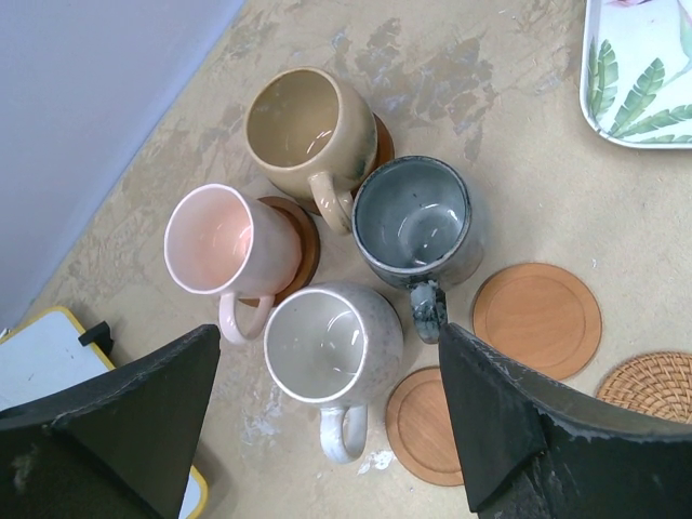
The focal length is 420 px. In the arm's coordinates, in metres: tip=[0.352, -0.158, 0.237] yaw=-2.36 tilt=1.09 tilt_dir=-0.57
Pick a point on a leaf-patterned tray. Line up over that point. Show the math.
Leaf-patterned tray: pixel (635, 96)
Where the gripper would land: (422, 344)
Error right in the picture: about 0.157 m
Error up in the picture: about 0.182 m
Picture right, in the arm's axes = (cos(yaw), sin(yaw)) = (cos(-2.36), sin(-2.36)) = (-0.710, -0.704)
Picture up, in the arm's axes = (-sin(yaw), cos(yaw)) = (0.704, -0.710)
Move = error right * picture right + error up * picture up = 0.157 * (-0.710, -0.704) + 0.182 * (0.704, -0.710) = (0.017, -0.240) m
New position = tip + move = (0.352, -0.158) + (0.017, -0.240) = (0.369, -0.398) m
Distance to move = sqrt(0.017^2 + (-0.240)^2) = 0.241 m
Already lined up (within 0.02 m)? 0.241 >= 0.02, so no
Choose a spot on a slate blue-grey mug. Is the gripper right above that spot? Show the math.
Slate blue-grey mug: pixel (418, 231)
Where the gripper would land: (422, 344)
Error right in the picture: about -0.012 m
Error up in the picture: about 0.093 m
Picture right, in the arm's axes = (cos(yaw), sin(yaw)) = (cos(-2.36), sin(-2.36)) = (-0.710, -0.704)
Picture up, in the arm's axes = (-sin(yaw), cos(yaw)) = (0.704, -0.710)
Move = error right * picture right + error up * picture up = -0.012 * (-0.710, -0.704) + 0.093 * (0.704, -0.710) = (0.074, -0.058) m
New position = tip + move = (0.352, -0.158) + (0.074, -0.058) = (0.426, -0.216) m
Distance to move = sqrt(0.074^2 + (-0.058)^2) = 0.094 m
Lined up (within 0.02 m)? 0.094 >= 0.02, so no
